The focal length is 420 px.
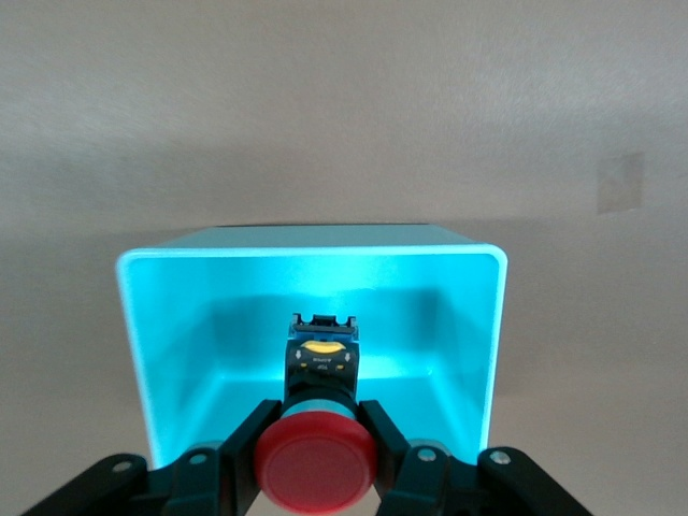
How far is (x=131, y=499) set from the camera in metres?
0.099

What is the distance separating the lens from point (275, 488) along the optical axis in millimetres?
120

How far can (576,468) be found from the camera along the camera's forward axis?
27.3 centimetres

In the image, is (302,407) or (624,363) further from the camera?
(624,363)

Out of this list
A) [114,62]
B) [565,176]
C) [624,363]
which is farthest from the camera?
[624,363]

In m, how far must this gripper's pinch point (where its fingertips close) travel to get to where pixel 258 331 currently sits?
0.086

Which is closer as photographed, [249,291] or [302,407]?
[302,407]

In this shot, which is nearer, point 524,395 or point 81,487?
point 81,487

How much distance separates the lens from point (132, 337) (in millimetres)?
156

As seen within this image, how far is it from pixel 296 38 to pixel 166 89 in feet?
0.221

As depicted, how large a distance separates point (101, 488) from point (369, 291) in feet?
0.511

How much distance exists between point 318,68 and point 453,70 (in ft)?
0.213

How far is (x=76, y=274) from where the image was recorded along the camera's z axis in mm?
225

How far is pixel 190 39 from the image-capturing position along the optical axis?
0.635 feet

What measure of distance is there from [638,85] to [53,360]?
13.71 inches

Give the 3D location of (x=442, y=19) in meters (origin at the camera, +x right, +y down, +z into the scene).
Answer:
(0.045, -0.114, 0.194)

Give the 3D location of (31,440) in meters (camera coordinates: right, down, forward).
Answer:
(-0.194, 0.109, 0.255)

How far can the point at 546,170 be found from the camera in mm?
216

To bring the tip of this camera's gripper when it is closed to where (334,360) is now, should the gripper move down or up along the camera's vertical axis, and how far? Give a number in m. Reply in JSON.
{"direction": "up", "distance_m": 0.027}

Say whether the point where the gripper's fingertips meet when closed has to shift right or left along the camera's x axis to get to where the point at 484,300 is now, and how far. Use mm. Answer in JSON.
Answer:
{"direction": "right", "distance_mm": 66}

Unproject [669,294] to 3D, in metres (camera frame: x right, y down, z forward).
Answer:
(0.186, 0.018, 0.238)

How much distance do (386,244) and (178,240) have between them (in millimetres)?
90

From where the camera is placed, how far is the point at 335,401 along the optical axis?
13.5cm

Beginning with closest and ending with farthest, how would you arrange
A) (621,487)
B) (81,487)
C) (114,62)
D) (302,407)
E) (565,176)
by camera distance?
1. (81,487)
2. (302,407)
3. (114,62)
4. (565,176)
5. (621,487)

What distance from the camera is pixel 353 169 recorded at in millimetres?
213

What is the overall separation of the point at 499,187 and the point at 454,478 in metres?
0.156

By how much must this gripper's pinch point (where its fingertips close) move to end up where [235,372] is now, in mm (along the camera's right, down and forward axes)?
(-55, 2, 79)
